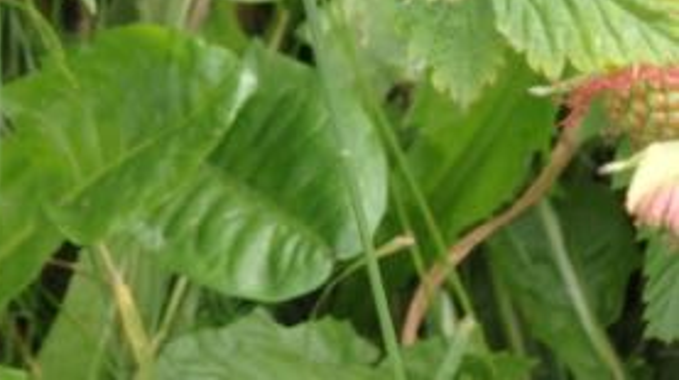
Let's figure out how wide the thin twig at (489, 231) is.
0.2 centimetres
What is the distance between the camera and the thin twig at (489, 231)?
42.1 centimetres
